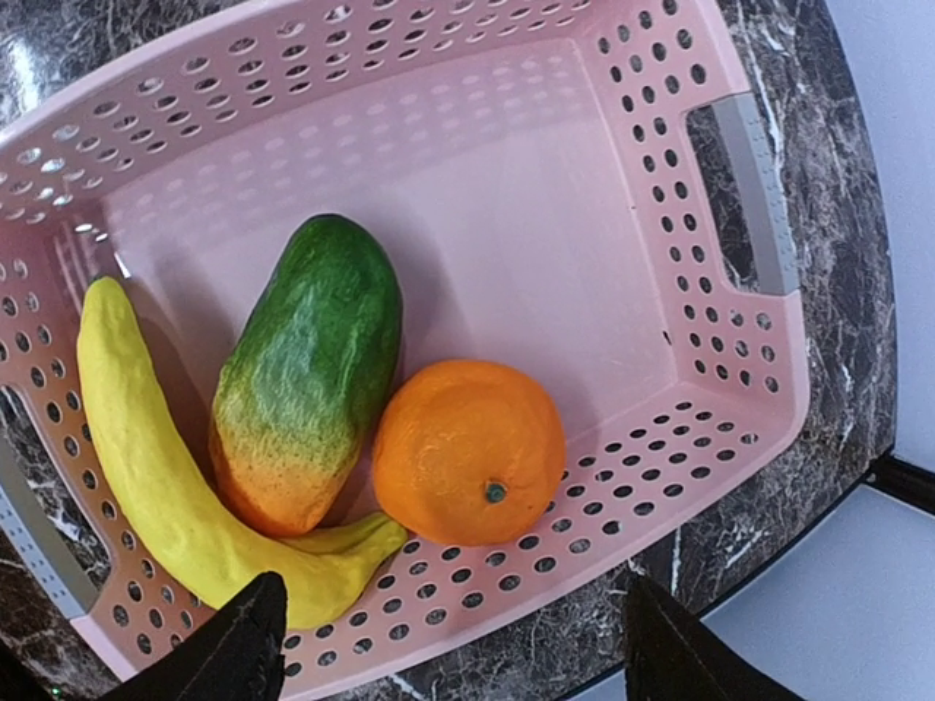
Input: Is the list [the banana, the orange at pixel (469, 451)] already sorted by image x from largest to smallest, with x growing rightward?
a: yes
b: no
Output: b
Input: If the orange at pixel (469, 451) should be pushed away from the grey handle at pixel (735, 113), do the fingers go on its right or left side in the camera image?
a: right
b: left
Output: a
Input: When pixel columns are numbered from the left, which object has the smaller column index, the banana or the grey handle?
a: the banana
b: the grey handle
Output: a
